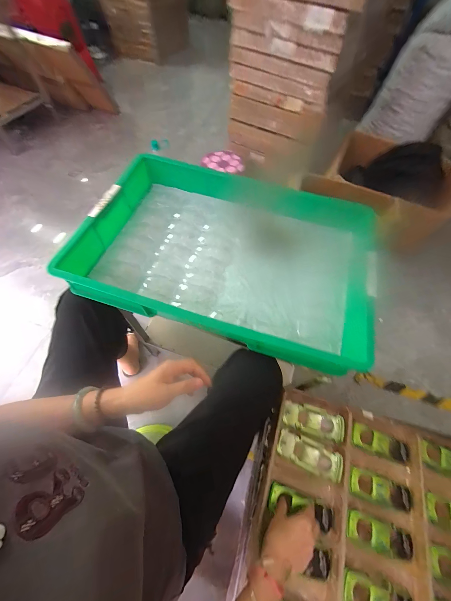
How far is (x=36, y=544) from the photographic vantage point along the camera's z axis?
17.3 centimetres

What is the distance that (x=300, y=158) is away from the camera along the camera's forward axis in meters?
1.277

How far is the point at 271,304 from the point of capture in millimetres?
482

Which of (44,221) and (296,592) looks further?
(44,221)

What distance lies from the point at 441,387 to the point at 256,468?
86.1 centimetres

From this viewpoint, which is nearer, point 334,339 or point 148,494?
point 148,494

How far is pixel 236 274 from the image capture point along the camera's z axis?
0.507 meters

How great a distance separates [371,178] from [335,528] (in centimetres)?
131.6

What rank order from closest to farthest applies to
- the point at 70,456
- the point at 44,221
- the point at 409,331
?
1. the point at 70,456
2. the point at 409,331
3. the point at 44,221

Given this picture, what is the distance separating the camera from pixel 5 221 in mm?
1236

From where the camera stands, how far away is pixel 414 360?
0.961 meters

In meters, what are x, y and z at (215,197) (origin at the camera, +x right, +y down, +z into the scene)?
(-0.026, -0.257, 0.585)

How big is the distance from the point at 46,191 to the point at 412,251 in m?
1.997

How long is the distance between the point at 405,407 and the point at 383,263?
0.613 metres

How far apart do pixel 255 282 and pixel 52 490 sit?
423 mm

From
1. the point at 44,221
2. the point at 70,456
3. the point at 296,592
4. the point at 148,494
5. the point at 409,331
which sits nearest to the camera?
the point at 70,456

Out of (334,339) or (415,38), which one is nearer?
(334,339)

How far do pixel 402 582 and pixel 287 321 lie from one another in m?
0.512

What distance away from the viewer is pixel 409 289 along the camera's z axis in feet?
3.596

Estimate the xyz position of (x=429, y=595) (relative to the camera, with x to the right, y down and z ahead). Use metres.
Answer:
(0.359, 0.520, 0.413)

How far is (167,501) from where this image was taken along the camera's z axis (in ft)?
1.137

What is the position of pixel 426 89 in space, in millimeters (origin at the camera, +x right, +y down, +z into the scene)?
(1005, -1059, 1176)

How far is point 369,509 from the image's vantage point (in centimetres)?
47.8
